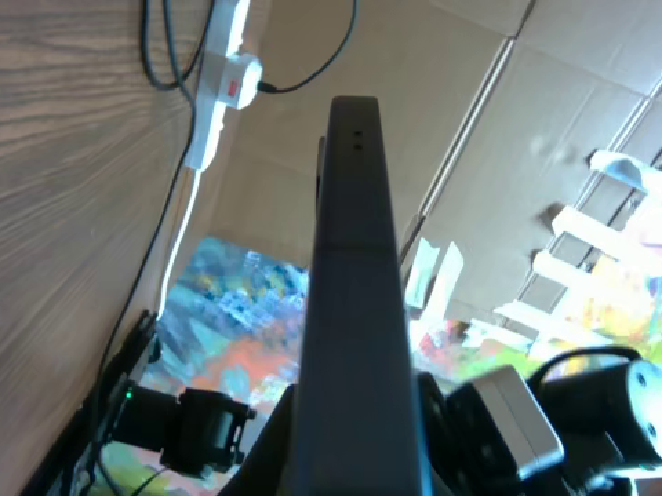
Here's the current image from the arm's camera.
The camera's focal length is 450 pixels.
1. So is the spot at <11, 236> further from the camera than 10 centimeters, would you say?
Yes
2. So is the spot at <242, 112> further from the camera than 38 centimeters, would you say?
Yes
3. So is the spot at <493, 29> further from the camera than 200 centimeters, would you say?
No
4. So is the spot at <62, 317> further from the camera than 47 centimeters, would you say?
No
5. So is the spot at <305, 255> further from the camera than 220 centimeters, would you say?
No
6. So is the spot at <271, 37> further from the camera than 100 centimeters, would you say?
No
